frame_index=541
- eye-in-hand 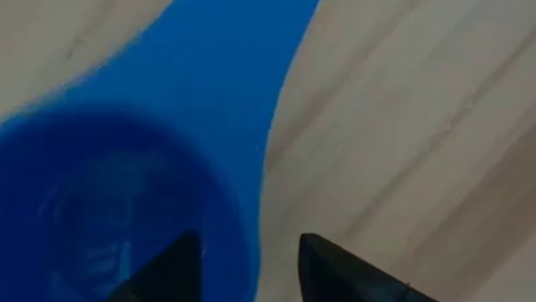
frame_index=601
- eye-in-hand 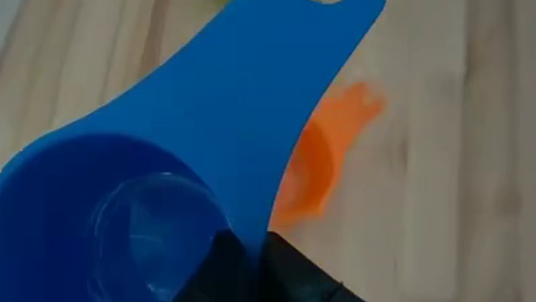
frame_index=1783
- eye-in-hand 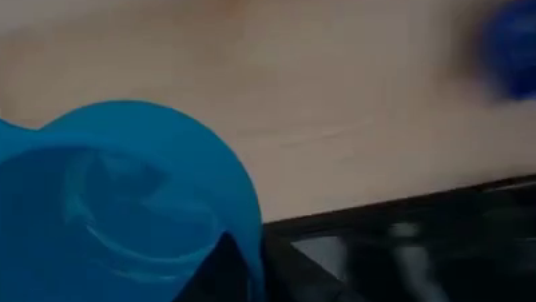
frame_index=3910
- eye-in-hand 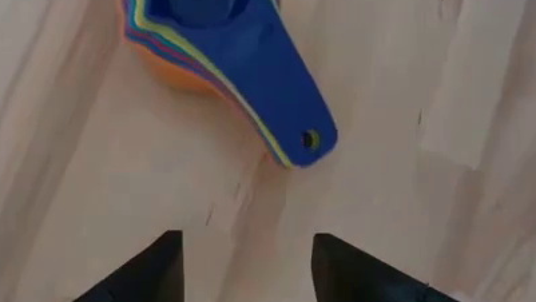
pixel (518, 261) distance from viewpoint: 0.291 m
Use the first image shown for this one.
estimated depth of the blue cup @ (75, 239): 0.134 m
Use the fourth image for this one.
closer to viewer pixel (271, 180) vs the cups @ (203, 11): the cups @ (203, 11)
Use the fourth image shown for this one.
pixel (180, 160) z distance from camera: 0.263 m
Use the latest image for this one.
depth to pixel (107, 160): 0.256 m
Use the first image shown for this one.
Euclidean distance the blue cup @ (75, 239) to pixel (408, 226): 0.114 m
